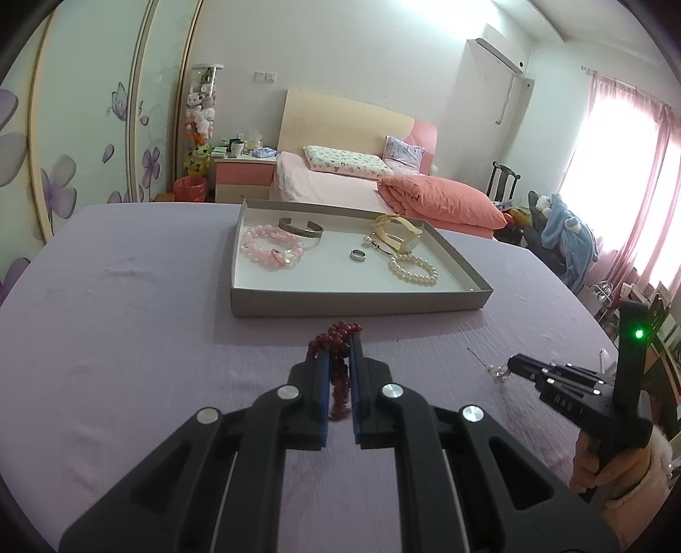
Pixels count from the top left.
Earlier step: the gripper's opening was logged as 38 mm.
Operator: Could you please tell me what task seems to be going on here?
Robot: Grippers are picking up jewellery, apparently to sort it into or out of a box.
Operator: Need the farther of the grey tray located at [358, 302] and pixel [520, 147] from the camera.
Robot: pixel [520, 147]
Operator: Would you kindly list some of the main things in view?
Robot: Bracelets, ring, watch, shallow box, grippers, table, bed, curtains
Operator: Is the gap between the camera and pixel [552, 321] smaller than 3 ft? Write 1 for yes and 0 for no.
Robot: 1
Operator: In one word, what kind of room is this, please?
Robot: Bedroom
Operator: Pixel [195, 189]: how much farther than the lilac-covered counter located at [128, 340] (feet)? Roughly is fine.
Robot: approx. 5 ft
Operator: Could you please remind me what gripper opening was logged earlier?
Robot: The gripper opening was logged as 38 mm.
